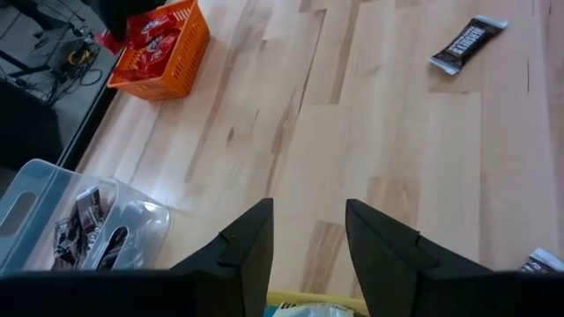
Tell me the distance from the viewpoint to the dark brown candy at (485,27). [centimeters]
About 28.0 cm.
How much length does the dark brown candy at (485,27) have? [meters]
I'd guess 0.073 m.
